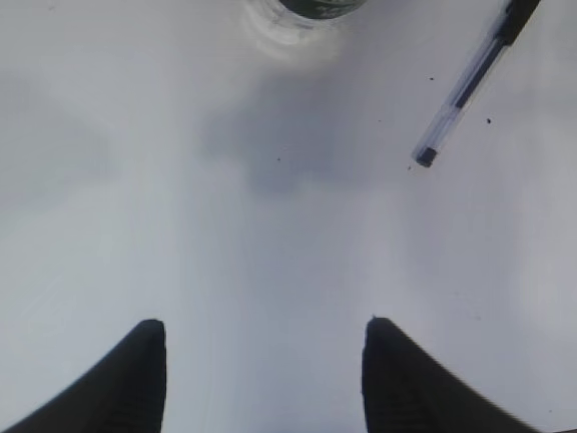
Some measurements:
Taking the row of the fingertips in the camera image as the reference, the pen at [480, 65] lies above it.
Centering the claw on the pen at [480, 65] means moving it 0.124m right and 0.055m up.
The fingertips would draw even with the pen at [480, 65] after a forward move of 0.198m.
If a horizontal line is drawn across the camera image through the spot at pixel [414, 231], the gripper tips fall below it.
